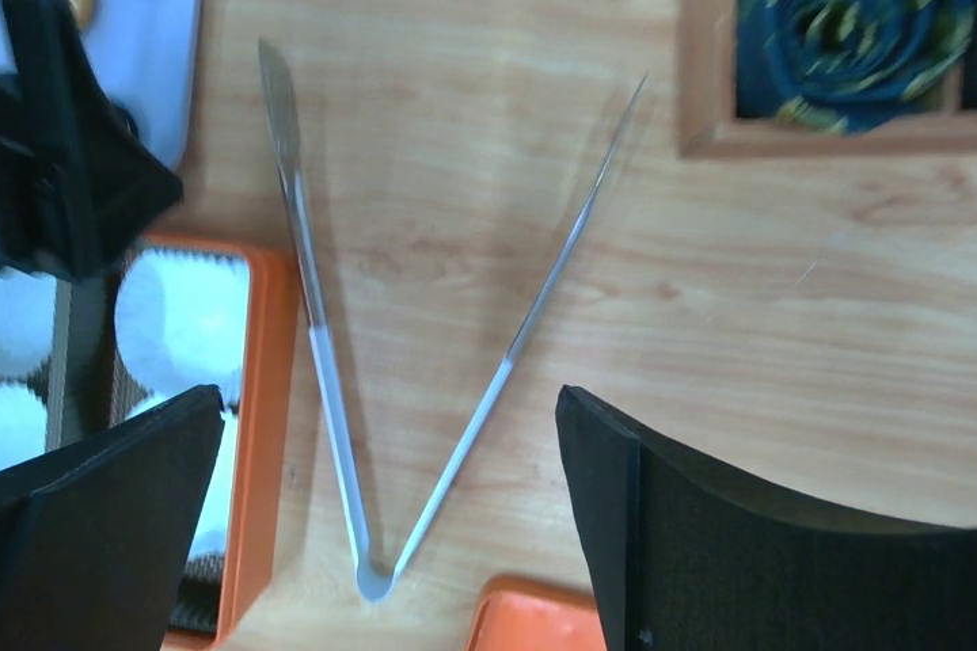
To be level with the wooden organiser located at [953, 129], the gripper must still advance 132 millimeters.
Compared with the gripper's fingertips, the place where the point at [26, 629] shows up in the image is lower.
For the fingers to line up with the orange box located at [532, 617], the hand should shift 72 millimeters to the right.
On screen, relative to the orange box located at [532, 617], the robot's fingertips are higher.
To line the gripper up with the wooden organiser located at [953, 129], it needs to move 227 millimeters to the right.
